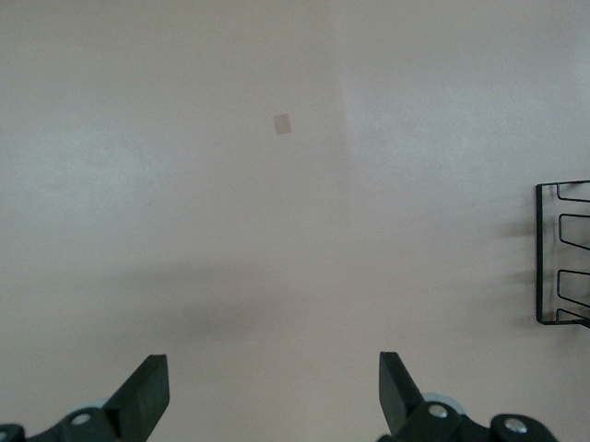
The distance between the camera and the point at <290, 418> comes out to 60.5 centimetres.
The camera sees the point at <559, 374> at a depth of 58.1 centimetres.
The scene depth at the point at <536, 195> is 55.7 centimetres.
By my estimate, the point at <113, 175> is 58.2 centimetres from the camera.
